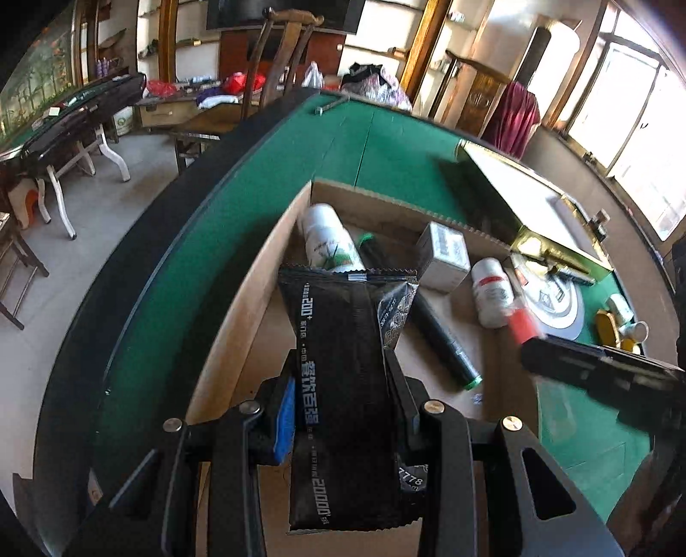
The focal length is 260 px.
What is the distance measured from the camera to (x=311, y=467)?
7.6 cm

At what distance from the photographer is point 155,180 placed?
4.110 ft

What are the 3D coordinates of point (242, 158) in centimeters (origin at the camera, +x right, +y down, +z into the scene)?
(-11.6, -15.2, 26.5)

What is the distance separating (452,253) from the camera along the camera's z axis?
0.635 feet

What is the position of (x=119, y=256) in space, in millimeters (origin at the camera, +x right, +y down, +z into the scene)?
(-192, -28, 167)

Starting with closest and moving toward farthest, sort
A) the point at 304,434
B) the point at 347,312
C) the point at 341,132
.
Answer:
the point at 304,434 → the point at 347,312 → the point at 341,132

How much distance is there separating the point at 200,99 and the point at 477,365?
2227 millimetres

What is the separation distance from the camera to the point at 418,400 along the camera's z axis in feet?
0.270

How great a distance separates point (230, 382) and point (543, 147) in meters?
2.223

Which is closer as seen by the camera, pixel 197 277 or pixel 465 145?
pixel 197 277

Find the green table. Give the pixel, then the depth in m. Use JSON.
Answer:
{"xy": [386, 145], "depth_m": 0.368}

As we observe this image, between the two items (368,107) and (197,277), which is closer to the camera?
(197,277)

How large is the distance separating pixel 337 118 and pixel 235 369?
43.9 cm

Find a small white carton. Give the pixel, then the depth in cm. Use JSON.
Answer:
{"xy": [446, 256], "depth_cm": 18.8}

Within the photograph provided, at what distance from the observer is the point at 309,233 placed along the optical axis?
0.190m

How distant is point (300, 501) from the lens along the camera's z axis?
0.068 metres

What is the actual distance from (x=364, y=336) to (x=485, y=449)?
6.4 cm

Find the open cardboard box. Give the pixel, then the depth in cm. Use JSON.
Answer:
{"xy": [257, 274], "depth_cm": 15.3}

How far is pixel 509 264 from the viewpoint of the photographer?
8.40 inches

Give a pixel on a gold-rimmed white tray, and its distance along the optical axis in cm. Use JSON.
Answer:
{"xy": [528, 201], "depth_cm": 39.5}

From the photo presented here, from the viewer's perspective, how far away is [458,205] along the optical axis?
1.018ft

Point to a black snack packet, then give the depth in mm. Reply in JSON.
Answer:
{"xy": [343, 386], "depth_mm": 93}
